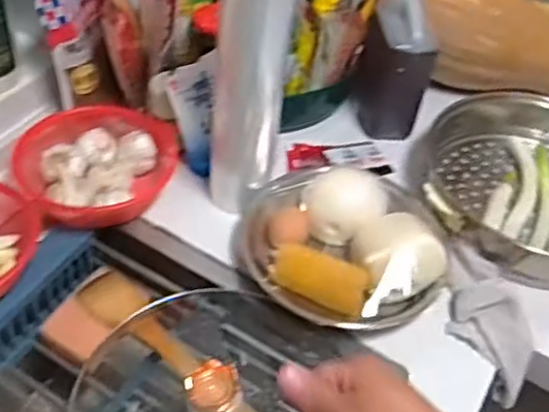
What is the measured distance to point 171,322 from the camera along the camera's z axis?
0.80 m

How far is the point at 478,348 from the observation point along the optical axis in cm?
70.0

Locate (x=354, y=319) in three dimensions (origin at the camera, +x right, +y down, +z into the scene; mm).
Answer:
(80, 115, 712)

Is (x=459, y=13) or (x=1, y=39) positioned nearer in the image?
(x=1, y=39)

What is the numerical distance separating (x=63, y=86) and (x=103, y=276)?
224mm

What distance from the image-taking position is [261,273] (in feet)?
2.30

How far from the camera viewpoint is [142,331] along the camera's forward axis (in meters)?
0.73

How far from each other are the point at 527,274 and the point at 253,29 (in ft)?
1.29

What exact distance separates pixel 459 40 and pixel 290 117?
0.794 ft

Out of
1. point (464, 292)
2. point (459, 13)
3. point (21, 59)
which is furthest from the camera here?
point (459, 13)

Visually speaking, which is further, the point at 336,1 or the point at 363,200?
the point at 336,1

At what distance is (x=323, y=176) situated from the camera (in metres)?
0.75

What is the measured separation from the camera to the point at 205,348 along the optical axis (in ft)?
2.51

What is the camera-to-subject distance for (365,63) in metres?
0.87

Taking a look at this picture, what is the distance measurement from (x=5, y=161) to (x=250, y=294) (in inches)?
12.51

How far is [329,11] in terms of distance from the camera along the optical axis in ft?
2.81

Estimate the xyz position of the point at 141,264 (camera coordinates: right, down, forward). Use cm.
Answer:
(-14.7, 6.4, 75.5)

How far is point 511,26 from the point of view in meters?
0.90

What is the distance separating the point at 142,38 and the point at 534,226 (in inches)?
20.29

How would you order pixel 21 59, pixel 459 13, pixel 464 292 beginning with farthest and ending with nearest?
pixel 459 13 → pixel 21 59 → pixel 464 292

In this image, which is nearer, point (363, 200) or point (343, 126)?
point (363, 200)

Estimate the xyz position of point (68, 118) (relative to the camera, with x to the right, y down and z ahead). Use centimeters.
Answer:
(-24.3, -10.3, 79.4)

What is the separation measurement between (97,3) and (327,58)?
0.943 ft
